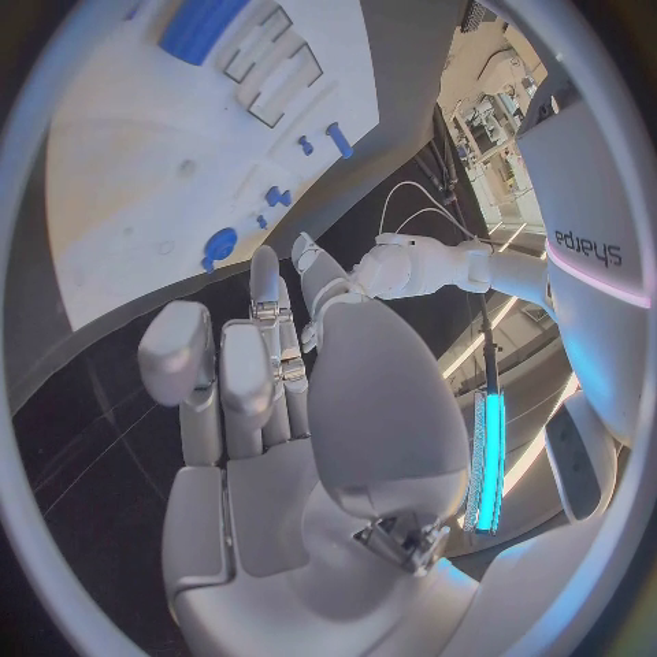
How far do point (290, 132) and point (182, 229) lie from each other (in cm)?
16.9

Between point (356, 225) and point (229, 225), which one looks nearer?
point (229, 225)

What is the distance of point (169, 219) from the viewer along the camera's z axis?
15.6cm

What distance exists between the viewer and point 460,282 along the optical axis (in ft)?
1.26

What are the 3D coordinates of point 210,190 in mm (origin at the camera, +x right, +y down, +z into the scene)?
(-134, -131, 174)

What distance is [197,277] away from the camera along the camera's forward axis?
321 mm

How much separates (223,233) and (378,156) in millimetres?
406

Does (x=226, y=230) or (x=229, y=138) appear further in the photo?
(x=226, y=230)

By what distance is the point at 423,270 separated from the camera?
1.101ft

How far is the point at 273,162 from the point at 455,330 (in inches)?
48.72

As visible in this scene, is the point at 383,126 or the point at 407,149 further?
the point at 407,149

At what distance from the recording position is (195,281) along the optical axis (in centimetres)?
32.3

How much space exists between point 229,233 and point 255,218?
0.197 feet

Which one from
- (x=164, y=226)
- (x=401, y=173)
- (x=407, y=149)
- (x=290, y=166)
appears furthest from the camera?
(x=401, y=173)

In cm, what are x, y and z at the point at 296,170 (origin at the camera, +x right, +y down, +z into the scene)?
(-4.1, -20.1, 25.3)

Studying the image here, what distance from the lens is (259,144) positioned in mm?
165

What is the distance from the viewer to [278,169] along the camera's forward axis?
0.735 feet

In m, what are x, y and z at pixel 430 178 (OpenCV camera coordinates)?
(0.423, -0.464, 0.554)

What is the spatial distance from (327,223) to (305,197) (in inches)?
12.80

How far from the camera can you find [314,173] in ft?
0.97

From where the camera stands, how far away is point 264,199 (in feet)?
0.89

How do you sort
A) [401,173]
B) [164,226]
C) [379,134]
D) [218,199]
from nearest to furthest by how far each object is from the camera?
[164,226] → [218,199] → [379,134] → [401,173]

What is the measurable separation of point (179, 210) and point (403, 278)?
14.43 inches
